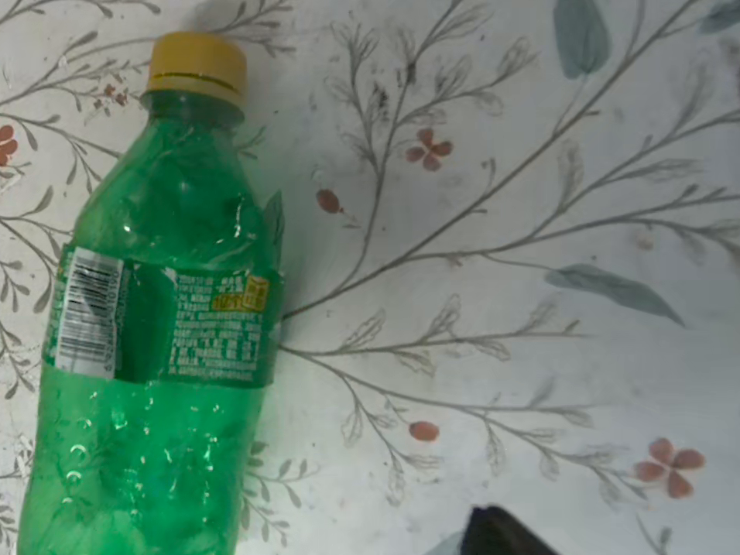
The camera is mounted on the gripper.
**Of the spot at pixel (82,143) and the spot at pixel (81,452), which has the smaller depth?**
The spot at pixel (81,452)

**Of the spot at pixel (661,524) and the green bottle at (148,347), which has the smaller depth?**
The green bottle at (148,347)

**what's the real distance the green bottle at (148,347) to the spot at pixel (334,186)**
3.0 inches

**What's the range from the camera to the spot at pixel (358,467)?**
6.8 inches

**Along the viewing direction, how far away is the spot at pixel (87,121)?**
6.5 inches

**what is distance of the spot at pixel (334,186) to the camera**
6.6 inches

